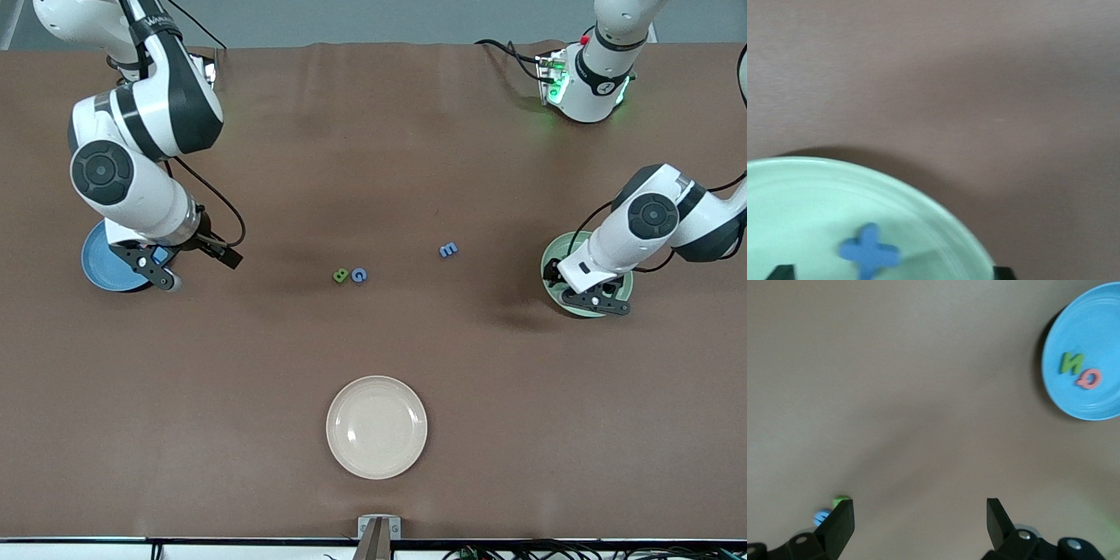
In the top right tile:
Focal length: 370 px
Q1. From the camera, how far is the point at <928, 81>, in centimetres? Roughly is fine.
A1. Roughly 18 centimetres.

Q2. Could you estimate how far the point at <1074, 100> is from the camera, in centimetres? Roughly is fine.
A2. The depth is 18 centimetres.

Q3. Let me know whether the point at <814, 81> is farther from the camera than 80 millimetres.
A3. yes

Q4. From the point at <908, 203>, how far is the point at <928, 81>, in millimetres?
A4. Somewhere around 60 millimetres.

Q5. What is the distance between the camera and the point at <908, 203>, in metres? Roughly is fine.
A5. Its depth is about 0.17 metres.

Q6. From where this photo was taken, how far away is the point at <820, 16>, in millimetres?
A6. The point at <820, 16> sits about 176 millimetres away.

